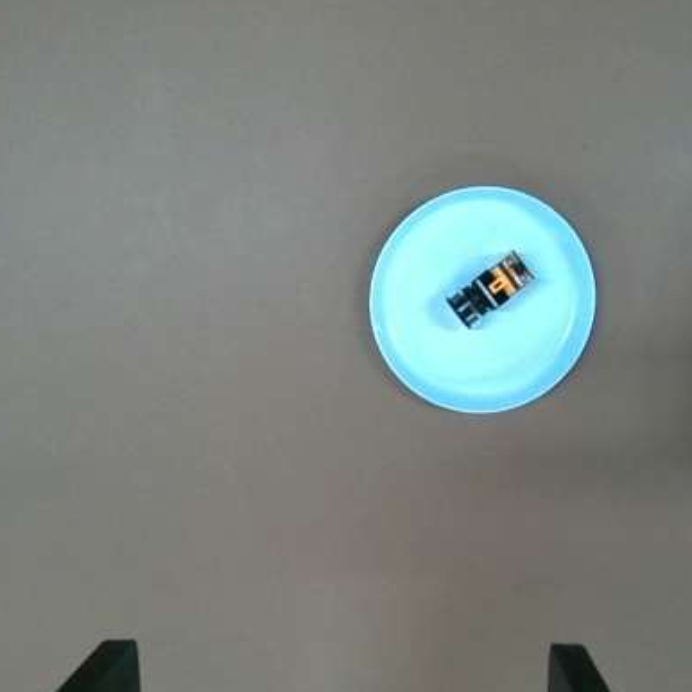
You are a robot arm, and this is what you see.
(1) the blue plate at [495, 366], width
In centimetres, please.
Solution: Around 18.6 centimetres across.
